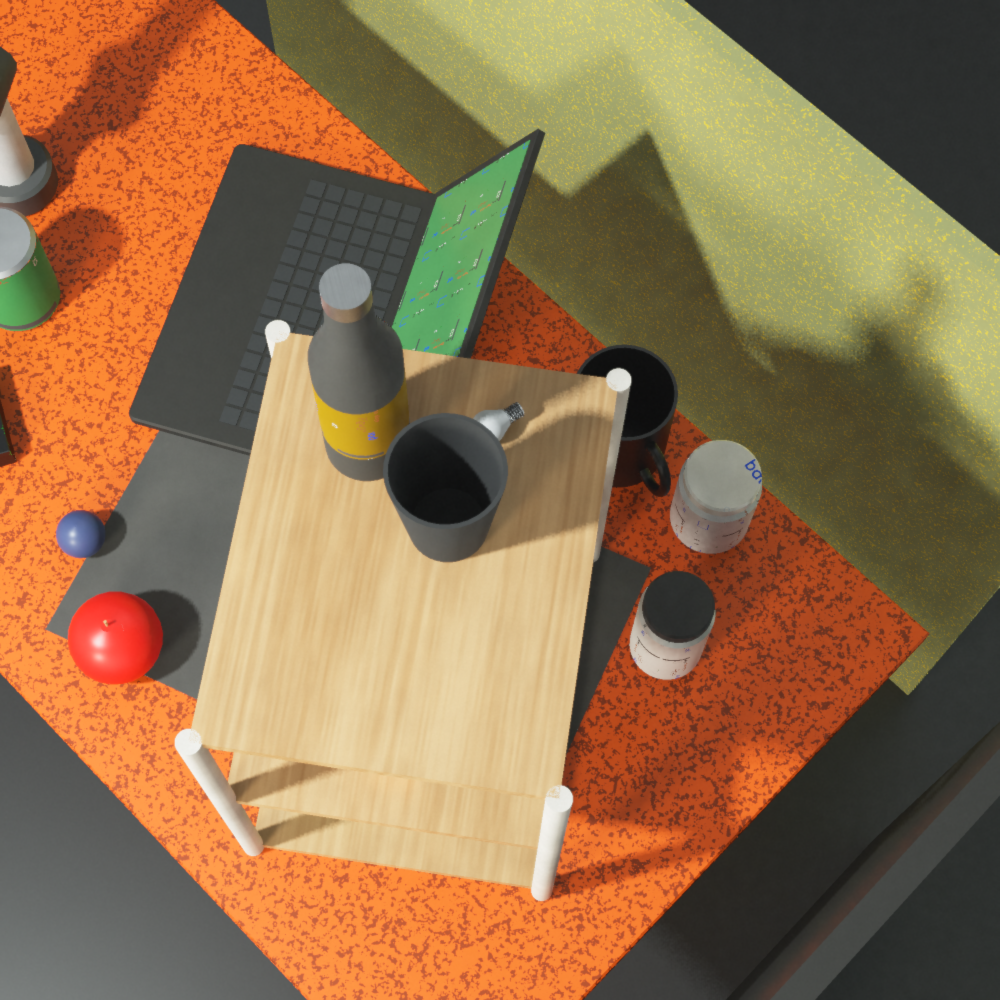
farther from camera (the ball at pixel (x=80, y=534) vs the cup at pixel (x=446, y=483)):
The ball.
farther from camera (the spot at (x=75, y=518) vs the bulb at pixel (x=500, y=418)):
The spot at (x=75, y=518).
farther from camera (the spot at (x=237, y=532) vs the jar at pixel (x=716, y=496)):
The jar at pixel (x=716, y=496).
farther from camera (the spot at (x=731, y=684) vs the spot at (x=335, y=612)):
The spot at (x=731, y=684).
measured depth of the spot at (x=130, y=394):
1.70 meters.
